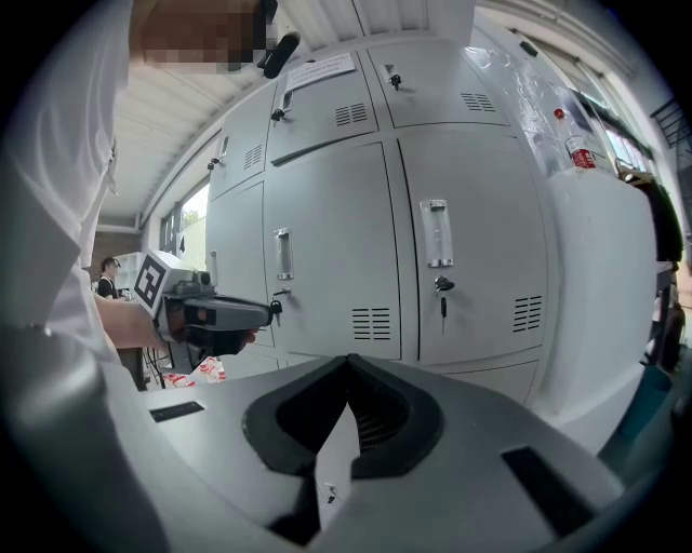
what is distance of pixel (289,255) to the camera
Report lengths in centimetres. Reply in plain English.
=> About 32.9 centimetres.
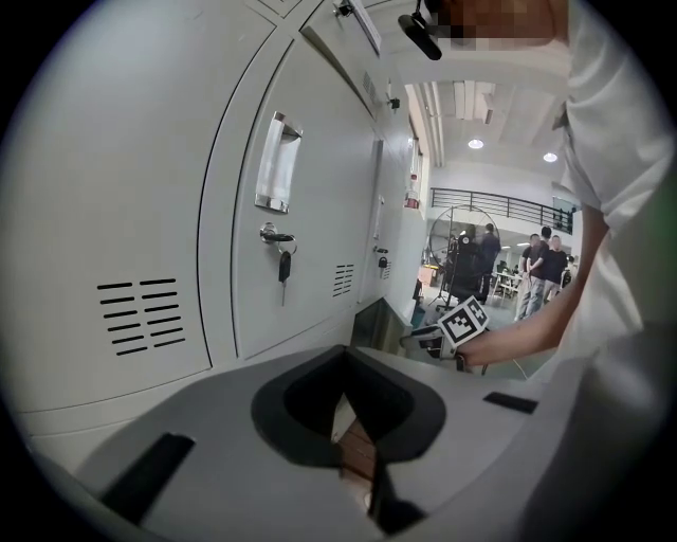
what is distance of pixel (462,202) to the camera
Report lengths in centimetres. Reply in plain English.
=> About 466.5 centimetres.
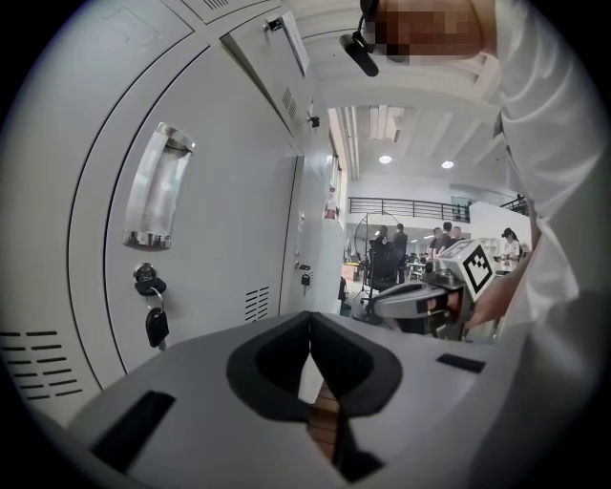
what is distance of pixel (194,130) to the camera
Report lengths in centimetres. Reply in plain English.
=> About 10.3 centimetres.
